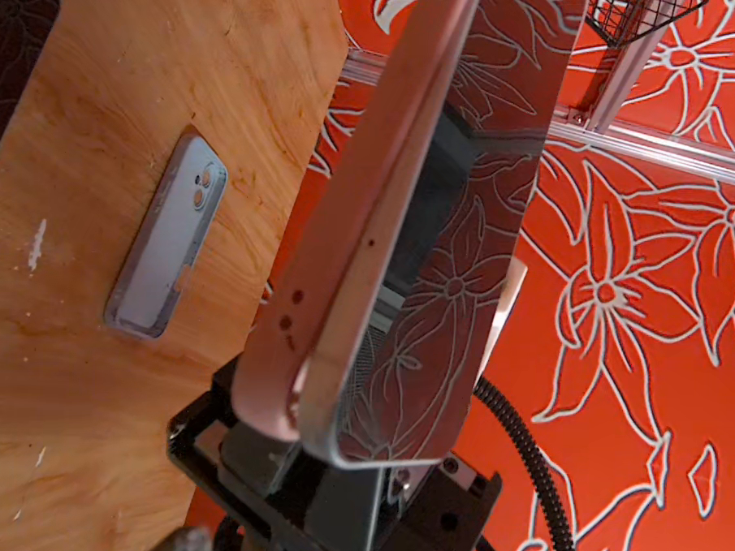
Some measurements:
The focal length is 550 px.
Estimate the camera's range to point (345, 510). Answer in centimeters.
15cm
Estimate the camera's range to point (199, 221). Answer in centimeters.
51cm
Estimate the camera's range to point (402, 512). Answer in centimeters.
17cm
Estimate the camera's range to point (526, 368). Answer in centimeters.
74cm
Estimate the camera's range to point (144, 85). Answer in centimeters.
40cm
